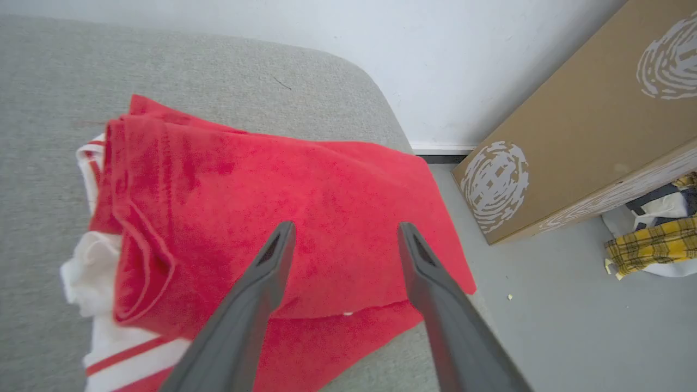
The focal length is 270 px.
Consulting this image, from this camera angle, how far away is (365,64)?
1.529 ft

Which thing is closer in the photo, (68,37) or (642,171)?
(68,37)

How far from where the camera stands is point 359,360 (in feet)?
0.48

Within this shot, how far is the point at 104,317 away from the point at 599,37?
26.76 inches

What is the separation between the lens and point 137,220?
0.11 meters

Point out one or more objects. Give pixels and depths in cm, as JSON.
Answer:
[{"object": "white-printed brown cardboard box", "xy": [588, 119], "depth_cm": 44.9}]

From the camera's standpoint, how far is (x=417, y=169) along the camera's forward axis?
205mm

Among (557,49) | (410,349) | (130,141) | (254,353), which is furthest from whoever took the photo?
(557,49)

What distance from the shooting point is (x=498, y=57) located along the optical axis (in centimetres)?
50.1

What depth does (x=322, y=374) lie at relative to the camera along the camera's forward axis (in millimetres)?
129

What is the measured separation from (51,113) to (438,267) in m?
0.24

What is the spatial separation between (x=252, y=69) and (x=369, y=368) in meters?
0.26

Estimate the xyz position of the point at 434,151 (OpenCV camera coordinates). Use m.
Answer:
(0.234, -0.119, 0.717)

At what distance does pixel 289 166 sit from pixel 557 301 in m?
0.78

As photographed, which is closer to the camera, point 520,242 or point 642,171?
point 642,171

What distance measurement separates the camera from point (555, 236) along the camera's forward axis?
742 millimetres

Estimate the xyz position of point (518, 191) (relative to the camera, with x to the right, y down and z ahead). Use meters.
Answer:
(0.378, -0.010, 0.586)

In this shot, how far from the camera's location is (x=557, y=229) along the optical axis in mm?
755
